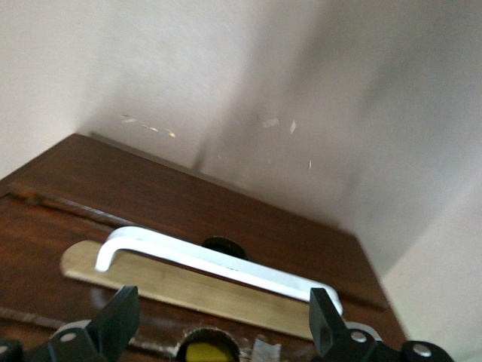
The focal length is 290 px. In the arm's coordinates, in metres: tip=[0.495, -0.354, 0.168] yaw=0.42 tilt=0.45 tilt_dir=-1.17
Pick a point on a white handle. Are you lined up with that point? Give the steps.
White handle: at (215, 260)
Where the gripper would land: (226, 275)
Offset right in the picture ≈ -0.007 m
Offset up in the picture ≈ 0.009 m
Picture right, in the arm's axes = (cos(yaw), sin(yaw)) = (cos(0.42), sin(0.42)) = (0.913, 0.408)
Picture up, in the arm's axes = (-sin(yaw), cos(yaw)) = (-0.408, 0.913)
Move = offset right × picture right + offset up × picture up = -0.007 × (0.913, 0.408) + 0.009 × (-0.408, 0.913) = (-0.010, 0.005) m
Target = tip + move = (0.495, -0.354) + (-0.010, 0.005) = (0.485, -0.349) m
Distance to move = √((-0.010)² + 0.005²) = 0.011 m
Lined up (within 0.02 m)? 0.011 < 0.02, so yes
